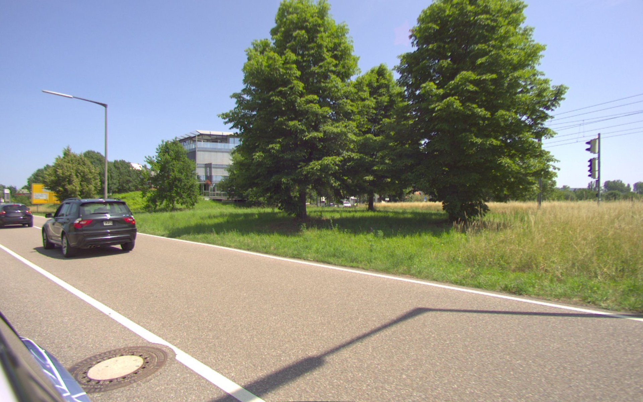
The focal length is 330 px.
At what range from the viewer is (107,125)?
992 inches

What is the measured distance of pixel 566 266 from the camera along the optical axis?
6.53 meters

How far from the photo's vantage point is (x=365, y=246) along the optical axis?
33.9 feet

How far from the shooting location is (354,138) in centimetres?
1529

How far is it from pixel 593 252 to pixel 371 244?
5088mm

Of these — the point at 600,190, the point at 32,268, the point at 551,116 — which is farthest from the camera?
the point at 600,190

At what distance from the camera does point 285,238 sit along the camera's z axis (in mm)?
12732

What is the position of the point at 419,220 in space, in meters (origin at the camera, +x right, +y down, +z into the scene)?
(5.01, 0.98, 16.26)

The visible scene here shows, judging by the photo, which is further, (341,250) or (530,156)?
(530,156)

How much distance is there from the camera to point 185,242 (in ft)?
42.7

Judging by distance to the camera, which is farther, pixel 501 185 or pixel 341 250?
pixel 501 185

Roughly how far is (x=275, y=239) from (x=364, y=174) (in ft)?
19.8

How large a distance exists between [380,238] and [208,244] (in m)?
6.28

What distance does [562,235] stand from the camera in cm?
815

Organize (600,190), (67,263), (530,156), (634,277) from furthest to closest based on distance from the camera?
1. (600,190)
2. (530,156)
3. (67,263)
4. (634,277)

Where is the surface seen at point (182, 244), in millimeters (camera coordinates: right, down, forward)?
(-5097, 1629, 12649)

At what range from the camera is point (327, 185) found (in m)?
18.2

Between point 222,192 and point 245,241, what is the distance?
5166 cm

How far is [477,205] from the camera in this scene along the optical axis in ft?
46.4

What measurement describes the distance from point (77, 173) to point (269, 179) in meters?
50.2

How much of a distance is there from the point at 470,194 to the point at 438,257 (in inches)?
253

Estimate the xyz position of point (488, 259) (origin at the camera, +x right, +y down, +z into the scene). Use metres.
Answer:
(3.45, 1.15, 6.71)

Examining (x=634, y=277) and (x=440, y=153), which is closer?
(x=634, y=277)
